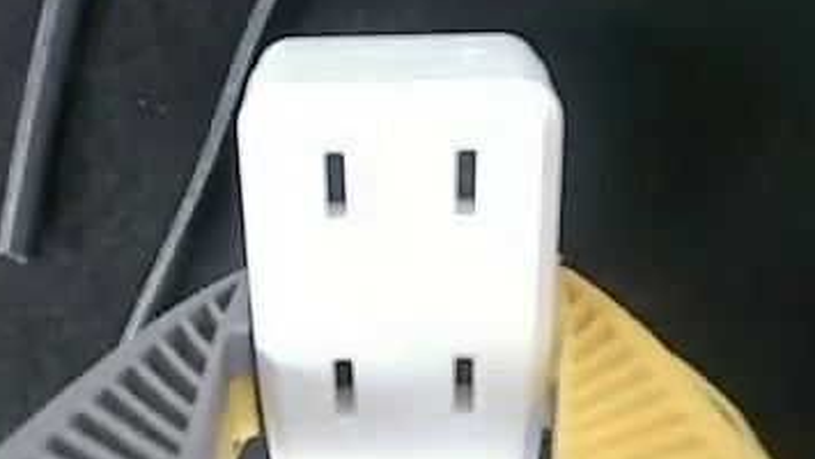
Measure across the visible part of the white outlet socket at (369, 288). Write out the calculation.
Real size ≈ 3.2 cm
Endpoints: (249, 288), (552, 288)
Size in the image = 552 − 249 = 303 px
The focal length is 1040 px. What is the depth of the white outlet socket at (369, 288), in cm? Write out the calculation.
Distance = focal length × real size ÷ size in the image = 1040 × 3.2 ÷ 303 = 11.0 cm
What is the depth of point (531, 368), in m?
0.11
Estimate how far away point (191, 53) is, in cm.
13.7
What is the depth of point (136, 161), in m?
0.14
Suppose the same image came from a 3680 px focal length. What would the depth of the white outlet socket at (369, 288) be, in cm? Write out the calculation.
Distance = focal length × real size ÷ size in the image = 3680 × 3.2 ÷ 303 = 38.9 cm
